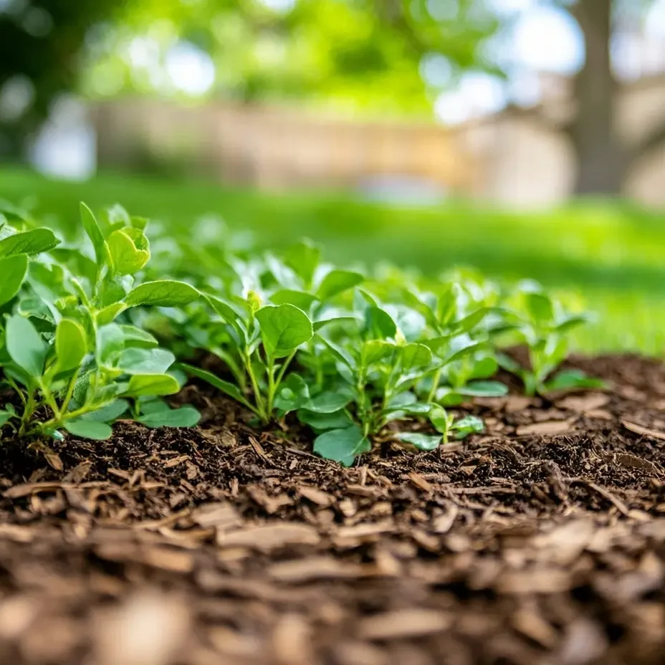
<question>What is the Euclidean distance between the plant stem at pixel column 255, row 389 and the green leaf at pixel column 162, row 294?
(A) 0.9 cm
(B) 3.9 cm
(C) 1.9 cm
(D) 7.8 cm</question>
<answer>(D)</answer>
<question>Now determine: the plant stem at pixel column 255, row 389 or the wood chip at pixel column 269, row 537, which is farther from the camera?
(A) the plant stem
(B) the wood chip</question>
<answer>(A)</answer>
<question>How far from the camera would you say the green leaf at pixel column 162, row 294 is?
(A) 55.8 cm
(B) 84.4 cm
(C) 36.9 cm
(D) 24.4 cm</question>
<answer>(A)</answer>
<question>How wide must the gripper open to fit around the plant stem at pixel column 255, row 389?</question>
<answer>0.3 cm</answer>
